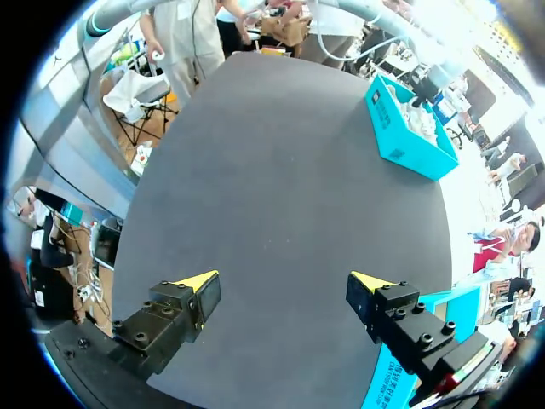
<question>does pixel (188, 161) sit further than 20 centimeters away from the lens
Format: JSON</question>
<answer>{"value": true}</answer>
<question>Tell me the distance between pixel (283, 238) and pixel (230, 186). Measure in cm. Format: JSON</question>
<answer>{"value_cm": 15.8}</answer>
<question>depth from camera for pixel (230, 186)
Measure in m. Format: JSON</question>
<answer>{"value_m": 0.372}</answer>
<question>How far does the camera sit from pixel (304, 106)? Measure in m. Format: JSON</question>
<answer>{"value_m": 0.508}</answer>
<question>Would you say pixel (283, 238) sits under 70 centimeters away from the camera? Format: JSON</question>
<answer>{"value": true}</answer>
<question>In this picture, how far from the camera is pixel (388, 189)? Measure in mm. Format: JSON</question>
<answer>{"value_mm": 442}</answer>
